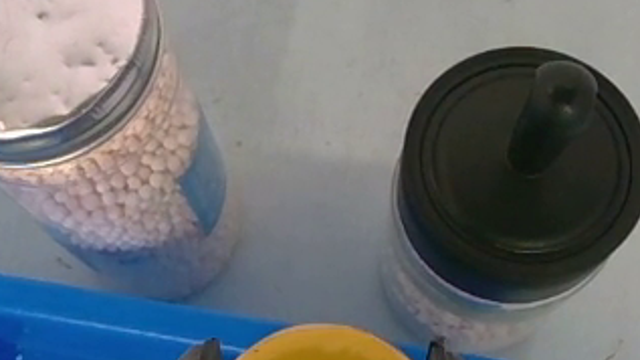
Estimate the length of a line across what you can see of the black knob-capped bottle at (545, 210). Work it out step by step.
True size ~ 5.9 cm
Opposite edges: (396, 173), (631, 232)
Apparent size = sqrt((631 - 396)**2 + (232 - 173)**2) = 242 px
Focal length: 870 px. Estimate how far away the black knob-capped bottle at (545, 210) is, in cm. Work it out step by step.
Distance from the camera = focal length * true size / apparent size = 870 * 5.9 / 242 = 21.2 cm
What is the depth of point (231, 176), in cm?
33.0
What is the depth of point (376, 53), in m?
0.341
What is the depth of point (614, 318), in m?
0.314
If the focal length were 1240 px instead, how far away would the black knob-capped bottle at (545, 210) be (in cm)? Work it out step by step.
Distance from the camera = focal length * true size / apparent size = 1240 * 5.9 / 242 = 30.2 cm
